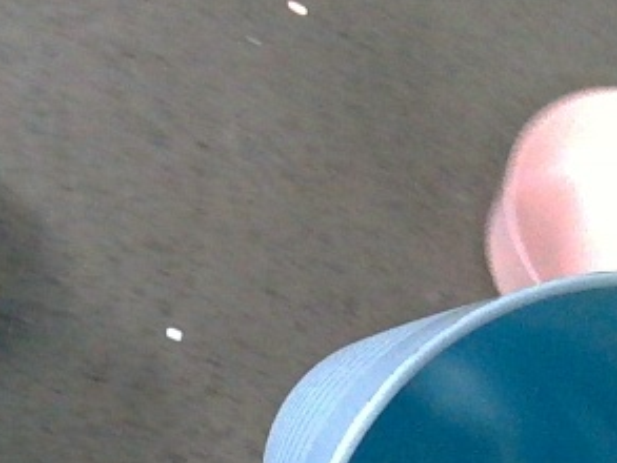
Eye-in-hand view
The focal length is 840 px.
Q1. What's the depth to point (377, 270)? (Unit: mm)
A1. 356mm.

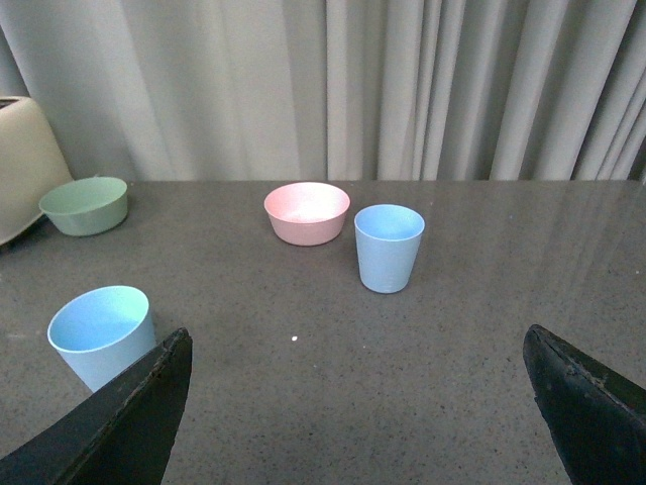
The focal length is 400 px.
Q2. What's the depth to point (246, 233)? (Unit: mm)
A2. 579mm.

